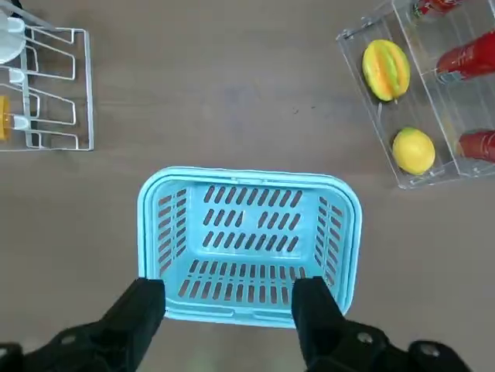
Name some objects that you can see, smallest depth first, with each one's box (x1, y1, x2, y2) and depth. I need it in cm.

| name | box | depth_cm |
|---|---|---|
| red soda can | [435, 30, 495, 83] | 38.6 |
| yellow lemon | [362, 40, 411, 102] | 49.6 |
| yellow lemon | [392, 127, 435, 175] | 51.6 |
| white wire dish rack | [336, 0, 495, 189] | 55.9 |
| white wire dish rack | [0, 0, 94, 151] | 58.9 |
| blue plastic basket | [138, 167, 362, 328] | 62.3 |

